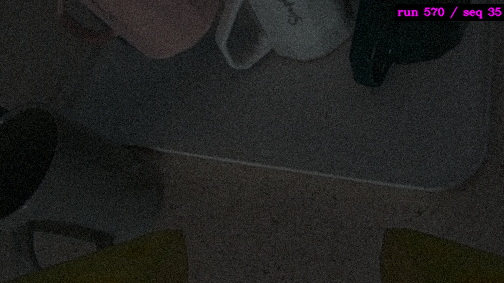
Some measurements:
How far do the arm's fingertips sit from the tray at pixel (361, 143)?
I estimate 21.6 cm.

